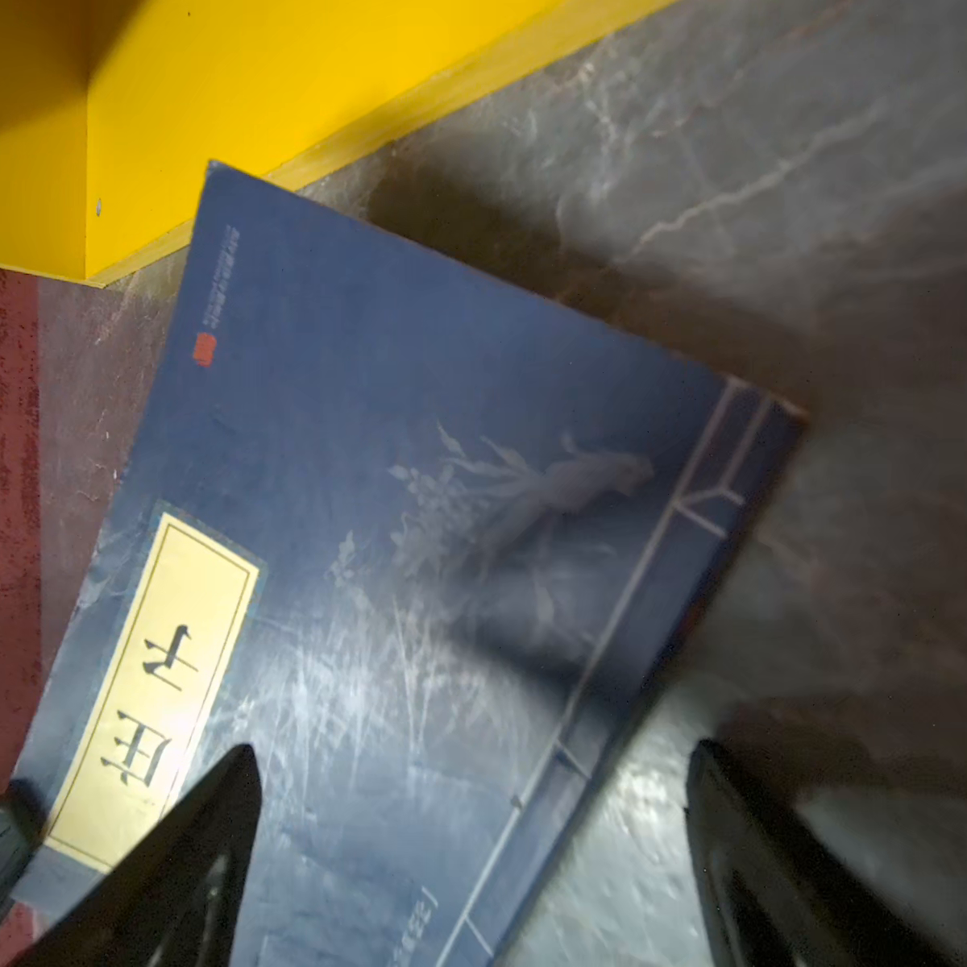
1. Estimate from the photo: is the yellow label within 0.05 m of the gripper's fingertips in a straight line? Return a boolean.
false
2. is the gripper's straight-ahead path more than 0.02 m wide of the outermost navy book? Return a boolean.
true
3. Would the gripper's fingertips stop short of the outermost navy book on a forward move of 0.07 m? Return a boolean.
false
